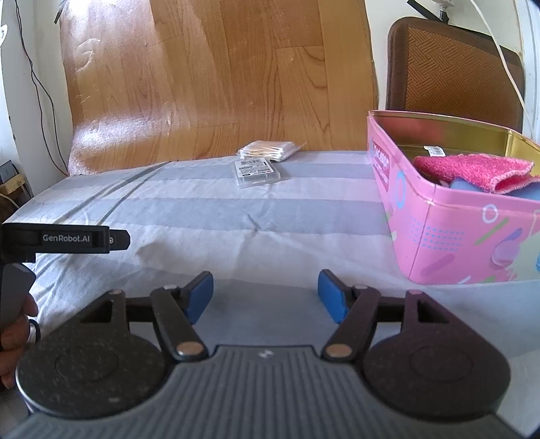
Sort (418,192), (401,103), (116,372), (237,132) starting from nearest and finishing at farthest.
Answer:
(116,372) → (418,192) → (401,103) → (237,132)

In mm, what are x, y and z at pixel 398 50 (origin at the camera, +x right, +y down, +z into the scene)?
(225, -296, 317)

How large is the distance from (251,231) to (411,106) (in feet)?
1.257

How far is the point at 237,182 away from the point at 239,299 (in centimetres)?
18.9

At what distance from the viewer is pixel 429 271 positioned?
138mm

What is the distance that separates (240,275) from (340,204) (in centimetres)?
12.5

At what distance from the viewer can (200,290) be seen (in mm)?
112

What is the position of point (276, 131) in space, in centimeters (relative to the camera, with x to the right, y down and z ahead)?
(1.6, -17.1, 45.9)

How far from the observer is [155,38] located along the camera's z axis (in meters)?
0.375

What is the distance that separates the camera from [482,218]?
107 millimetres

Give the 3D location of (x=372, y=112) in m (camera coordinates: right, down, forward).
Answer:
(0.162, -0.169, 0.341)

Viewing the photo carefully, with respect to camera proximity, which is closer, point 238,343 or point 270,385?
point 270,385

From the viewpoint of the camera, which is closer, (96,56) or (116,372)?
(116,372)

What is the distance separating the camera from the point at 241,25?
0.352 metres

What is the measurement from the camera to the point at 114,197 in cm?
33.8

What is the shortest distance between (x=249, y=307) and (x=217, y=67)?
0.439 metres

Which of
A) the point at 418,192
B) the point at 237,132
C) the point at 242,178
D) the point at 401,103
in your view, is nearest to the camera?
the point at 418,192

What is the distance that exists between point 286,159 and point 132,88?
15.55 inches

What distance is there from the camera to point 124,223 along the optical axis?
26.3cm

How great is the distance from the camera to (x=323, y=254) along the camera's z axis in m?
0.184

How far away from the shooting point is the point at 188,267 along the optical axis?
0.617ft

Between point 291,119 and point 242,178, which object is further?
point 291,119

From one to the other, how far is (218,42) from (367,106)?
304mm
